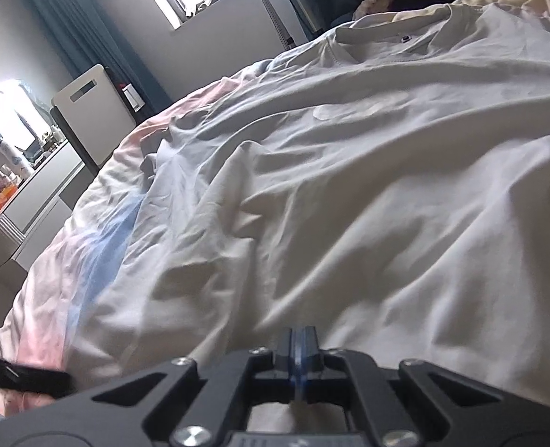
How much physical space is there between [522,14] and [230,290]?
0.413 metres

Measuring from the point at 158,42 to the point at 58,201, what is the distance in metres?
1.051

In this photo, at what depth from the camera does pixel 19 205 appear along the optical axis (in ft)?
3.641

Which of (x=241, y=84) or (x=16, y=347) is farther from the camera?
(x=241, y=84)

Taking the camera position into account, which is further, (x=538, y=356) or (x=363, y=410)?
(x=538, y=356)

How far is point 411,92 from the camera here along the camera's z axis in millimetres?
288

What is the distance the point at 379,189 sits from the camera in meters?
0.203

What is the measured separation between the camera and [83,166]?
1383 millimetres

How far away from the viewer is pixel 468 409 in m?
0.052

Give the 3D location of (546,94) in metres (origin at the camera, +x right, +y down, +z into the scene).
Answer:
(0.179, -0.092, 0.173)

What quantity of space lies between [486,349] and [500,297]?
0.063 ft

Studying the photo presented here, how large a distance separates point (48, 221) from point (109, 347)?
1280mm

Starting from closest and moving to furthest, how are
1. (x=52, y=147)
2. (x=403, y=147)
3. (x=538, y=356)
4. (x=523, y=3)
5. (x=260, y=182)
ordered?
(x=538, y=356) < (x=403, y=147) < (x=260, y=182) < (x=523, y=3) < (x=52, y=147)

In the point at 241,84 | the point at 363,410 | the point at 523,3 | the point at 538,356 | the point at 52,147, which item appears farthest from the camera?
the point at 52,147

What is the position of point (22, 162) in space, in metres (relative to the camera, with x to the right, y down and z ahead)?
(-1.110, -0.292, 1.240)

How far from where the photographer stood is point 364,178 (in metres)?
0.211

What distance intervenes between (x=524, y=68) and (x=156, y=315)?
336 millimetres

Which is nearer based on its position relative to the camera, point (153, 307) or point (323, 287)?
point (323, 287)

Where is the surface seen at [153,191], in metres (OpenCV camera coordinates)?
(-0.132, -0.036, 0.367)

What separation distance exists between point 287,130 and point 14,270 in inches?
50.83

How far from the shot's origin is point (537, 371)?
0.278ft

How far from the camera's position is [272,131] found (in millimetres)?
369

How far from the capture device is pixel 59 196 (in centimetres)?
127.1
